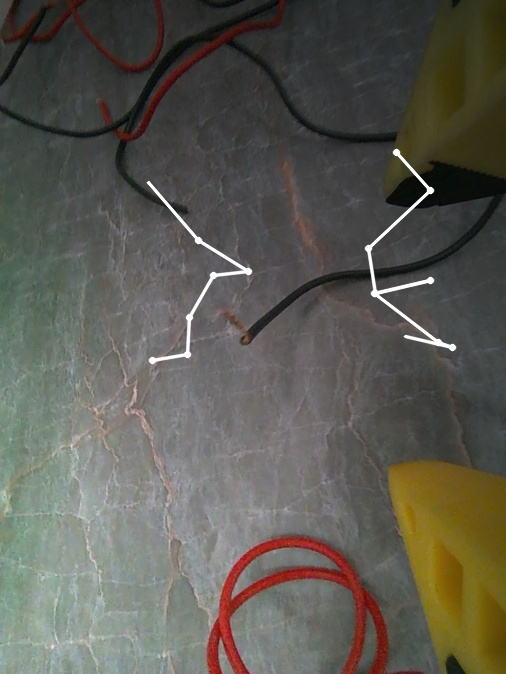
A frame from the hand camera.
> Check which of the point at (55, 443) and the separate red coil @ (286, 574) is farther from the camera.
The point at (55, 443) is the more distant one.
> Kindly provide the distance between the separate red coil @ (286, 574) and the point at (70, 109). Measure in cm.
approx 26.7 centimeters
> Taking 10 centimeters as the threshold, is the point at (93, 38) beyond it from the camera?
Yep.
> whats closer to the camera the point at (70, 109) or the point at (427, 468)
The point at (427, 468).
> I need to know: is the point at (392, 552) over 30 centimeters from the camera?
Nope.
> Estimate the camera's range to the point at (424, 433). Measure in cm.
About 14.8 centimeters.
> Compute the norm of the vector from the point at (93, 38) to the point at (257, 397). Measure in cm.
Close to 24.1 centimeters.
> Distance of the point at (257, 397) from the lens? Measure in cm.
Somewhere near 16.5 centimeters.
